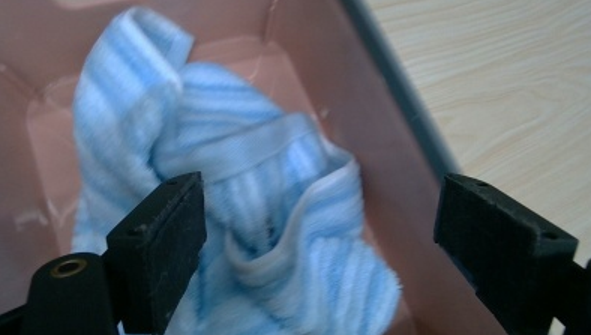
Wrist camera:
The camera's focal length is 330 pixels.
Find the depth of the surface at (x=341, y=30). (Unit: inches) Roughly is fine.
7 in.
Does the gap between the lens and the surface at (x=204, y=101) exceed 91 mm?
Yes.
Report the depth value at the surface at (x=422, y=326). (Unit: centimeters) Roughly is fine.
20 cm.
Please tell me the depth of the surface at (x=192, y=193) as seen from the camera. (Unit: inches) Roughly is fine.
3 in.
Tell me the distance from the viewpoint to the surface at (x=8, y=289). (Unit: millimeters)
141 mm.
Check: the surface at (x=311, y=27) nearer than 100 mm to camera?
No.
